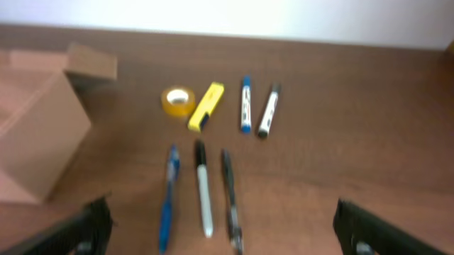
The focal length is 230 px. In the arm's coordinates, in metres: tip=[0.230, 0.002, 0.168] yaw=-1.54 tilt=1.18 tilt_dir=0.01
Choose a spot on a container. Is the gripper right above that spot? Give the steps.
Container: pixel (35, 134)
Going straight down, the gripper lands: below the image
Gap right in the image ≈ -0.206 m
Gap up in the image ≈ 0.125 m
Image right, in the arm's axes = (cos(yaw), sin(yaw)) = (cos(-1.54), sin(-1.54)) = (0.031, -1.000)
Image up, in the arm's axes = (-sin(yaw), cos(yaw)) = (1.000, 0.031)
Move = gap right * image right + gap up * image up = -0.206 * (0.031, -1.000) + 0.125 * (1.000, 0.031) = (0.119, 0.210) m
Target = tip + move = (0.230, 0.002) + (0.119, 0.210) = (0.349, 0.212) m
Distance to move = sqrt(0.119^2 + 0.210^2) = 0.241 m
Lined up (within 0.02 m)? 0.241 >= 0.02, so no
